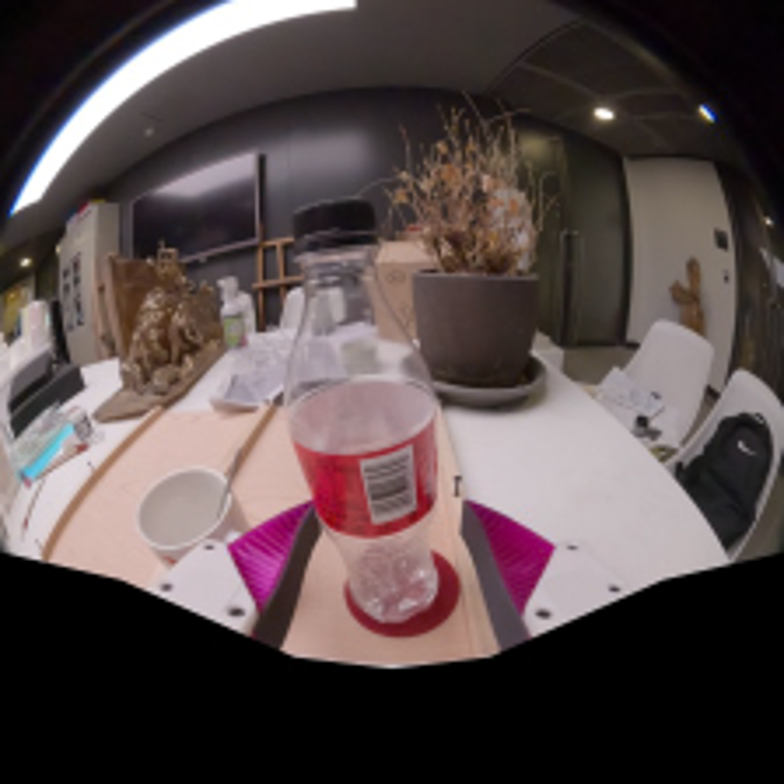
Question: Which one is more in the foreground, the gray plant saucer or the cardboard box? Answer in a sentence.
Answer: Comparing the gray plant saucer with the cardboard box, the nearer to the camera is the gray plant saucer.

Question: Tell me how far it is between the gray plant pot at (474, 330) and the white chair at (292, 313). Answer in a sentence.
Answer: From the gray plant pot at (474, 330) to the white chair at (292, 313) it is 57.8 inches.

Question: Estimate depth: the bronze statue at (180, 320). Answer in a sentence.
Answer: The distance between the lens and the bronze statue at (180, 320) is 23.7 inches.

